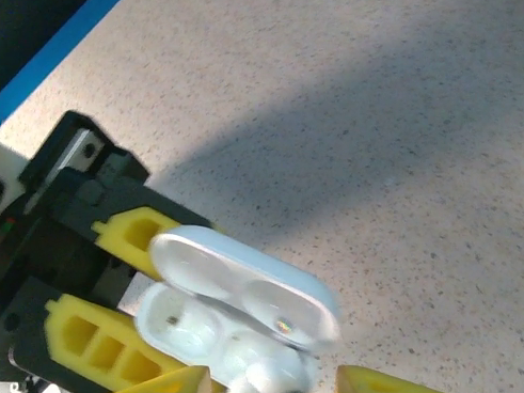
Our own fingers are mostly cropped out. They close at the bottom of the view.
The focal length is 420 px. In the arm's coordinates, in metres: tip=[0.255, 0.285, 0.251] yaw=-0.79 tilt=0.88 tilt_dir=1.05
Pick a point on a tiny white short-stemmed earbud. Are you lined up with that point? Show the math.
Tiny white short-stemmed earbud: at (276, 381)
Where the gripper would land if lowered vertically: (305, 389)
Offset right in the image ≈ -0.007 m
Offset up in the image ≈ 0.001 m
Image right, in the arm's axes = (cos(yaw), sin(yaw)) = (cos(-0.79), sin(-0.79)) = (0.704, -0.710)
Image up, in the arm's axes = (-sin(yaw), cos(yaw)) = (0.710, 0.704)
Move = offset right * image right + offset up * image up = -0.007 * (0.704, -0.710) + 0.001 * (0.710, 0.704) = (-0.004, 0.006) m
Target = tip + move = (0.255, 0.285) + (-0.004, 0.006) = (0.251, 0.291) m
Distance to move = sqrt((-0.004)^2 + 0.006^2) = 0.007 m
Lined up (within 0.02 m)? 0.007 < 0.02, so yes
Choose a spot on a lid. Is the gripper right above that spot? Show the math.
Lid: at (205, 264)
Where the gripper would land if lowered vertically: (305, 389)
Offset right in the image ≈ -0.023 m
Offset up in the image ≈ 0.035 m
Image right, in the arm's axes = (cos(yaw), sin(yaw)) = (cos(-0.79), sin(-0.79)) = (0.704, -0.710)
Image up, in the arm's axes = (-sin(yaw), cos(yaw)) = (0.710, 0.704)
Move = offset right * image right + offset up * image up = -0.023 * (0.704, -0.710) + 0.035 * (0.710, 0.704) = (0.009, 0.041) m
Target = tip + move = (0.255, 0.285) + (0.009, 0.041) = (0.264, 0.326) m
Distance to move = sqrt(0.009^2 + 0.041^2) = 0.042 m
Lined up (within 0.02 m)? 0.042 >= 0.02, so no
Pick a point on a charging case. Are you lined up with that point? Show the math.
Charging case: at (231, 304)
Where the gripper would land if lowered vertically: (305, 389)
Offset right in the image ≈ -0.020 m
Offset up in the image ≈ 0.024 m
Image right, in the arm's axes = (cos(yaw), sin(yaw)) = (cos(-0.79), sin(-0.79)) = (0.704, -0.710)
Image up, in the arm's axes = (-sin(yaw), cos(yaw)) = (0.710, 0.704)
Move = offset right * image right + offset up * image up = -0.020 * (0.704, -0.710) + 0.024 * (0.710, 0.704) = (0.003, 0.031) m
Target = tip + move = (0.255, 0.285) + (0.003, 0.031) = (0.258, 0.316) m
Distance to move = sqrt(0.003^2 + 0.031^2) = 0.031 m
Lined up (within 0.02 m)? 0.031 >= 0.02, so no
